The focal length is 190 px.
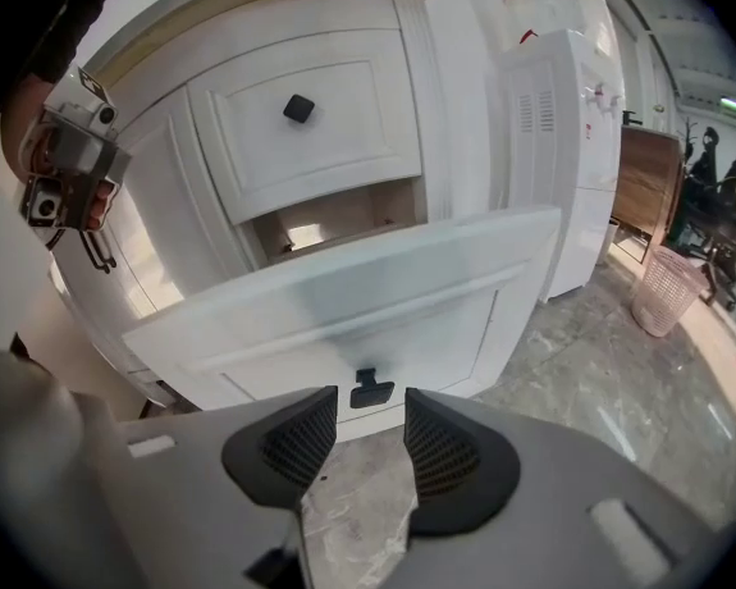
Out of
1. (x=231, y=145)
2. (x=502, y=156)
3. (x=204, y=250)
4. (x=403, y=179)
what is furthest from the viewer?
(x=502, y=156)

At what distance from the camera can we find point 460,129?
0.573 meters

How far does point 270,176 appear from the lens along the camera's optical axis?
22.1 cm

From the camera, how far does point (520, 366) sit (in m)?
0.425

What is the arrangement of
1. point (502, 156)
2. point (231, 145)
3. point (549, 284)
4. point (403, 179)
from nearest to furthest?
1. point (231, 145)
2. point (403, 179)
3. point (549, 284)
4. point (502, 156)

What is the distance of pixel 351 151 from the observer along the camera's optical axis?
0.226 m

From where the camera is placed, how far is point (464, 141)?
598 millimetres

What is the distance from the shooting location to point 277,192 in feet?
0.763

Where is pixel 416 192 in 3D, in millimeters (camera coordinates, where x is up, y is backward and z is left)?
(171, -296, -81)

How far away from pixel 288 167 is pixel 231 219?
0.111m

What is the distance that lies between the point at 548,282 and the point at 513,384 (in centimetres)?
38.7

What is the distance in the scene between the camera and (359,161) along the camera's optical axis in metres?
0.234

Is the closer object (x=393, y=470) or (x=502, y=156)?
(x=393, y=470)

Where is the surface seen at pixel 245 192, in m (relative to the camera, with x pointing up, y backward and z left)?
(0.139, -0.221, 0.168)

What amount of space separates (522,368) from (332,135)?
2.149ft

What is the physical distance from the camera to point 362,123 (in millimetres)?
208

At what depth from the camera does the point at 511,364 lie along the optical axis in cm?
43.9

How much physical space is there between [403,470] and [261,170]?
0.591 meters

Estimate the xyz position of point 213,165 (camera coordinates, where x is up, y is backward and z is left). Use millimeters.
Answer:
(171, -188, 207)

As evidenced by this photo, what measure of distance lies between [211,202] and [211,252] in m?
0.077

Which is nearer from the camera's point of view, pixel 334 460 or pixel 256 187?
pixel 256 187

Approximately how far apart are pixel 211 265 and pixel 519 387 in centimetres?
70.3
